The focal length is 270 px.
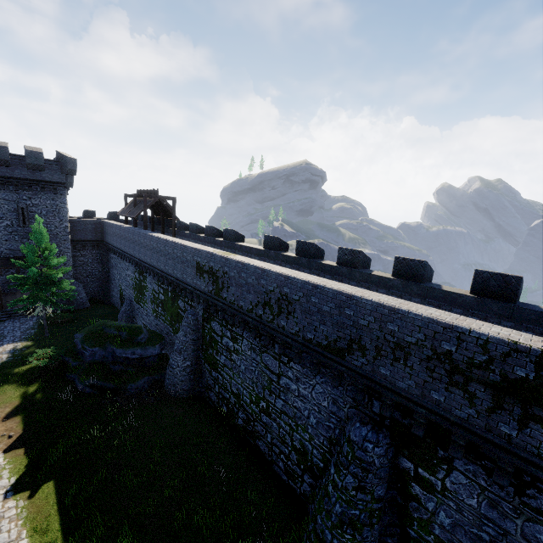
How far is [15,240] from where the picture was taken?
2772 centimetres

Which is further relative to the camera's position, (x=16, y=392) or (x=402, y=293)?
(x=16, y=392)

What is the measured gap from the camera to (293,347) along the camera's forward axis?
38.0 feet

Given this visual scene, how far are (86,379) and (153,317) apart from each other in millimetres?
7564

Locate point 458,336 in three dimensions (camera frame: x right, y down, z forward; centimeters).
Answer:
(484, 168, 703)

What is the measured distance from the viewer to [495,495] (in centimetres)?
716

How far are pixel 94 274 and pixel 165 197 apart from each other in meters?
17.5

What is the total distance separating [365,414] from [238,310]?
24.0ft

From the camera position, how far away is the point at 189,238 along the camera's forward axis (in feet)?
85.4

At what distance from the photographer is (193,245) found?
17.7m

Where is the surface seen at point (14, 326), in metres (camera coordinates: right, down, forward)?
(-25.07, 5.34, 26.52)

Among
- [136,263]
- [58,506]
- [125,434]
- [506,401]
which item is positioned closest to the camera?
[506,401]

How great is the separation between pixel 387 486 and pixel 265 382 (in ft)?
21.1

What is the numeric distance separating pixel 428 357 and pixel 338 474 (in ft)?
18.0

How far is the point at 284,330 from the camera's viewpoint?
11.7 m

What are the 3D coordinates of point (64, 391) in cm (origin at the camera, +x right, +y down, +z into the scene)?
(-1367, 795, 1797)

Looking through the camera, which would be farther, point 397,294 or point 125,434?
point 125,434

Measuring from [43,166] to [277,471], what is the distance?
33939 millimetres

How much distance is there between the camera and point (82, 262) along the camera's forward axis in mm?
34469

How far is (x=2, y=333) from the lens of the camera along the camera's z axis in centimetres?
2503

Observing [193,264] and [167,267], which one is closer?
[193,264]

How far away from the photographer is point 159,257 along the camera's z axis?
2152cm

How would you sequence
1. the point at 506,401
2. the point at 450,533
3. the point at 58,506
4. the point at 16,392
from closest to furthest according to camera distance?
the point at 506,401, the point at 450,533, the point at 58,506, the point at 16,392
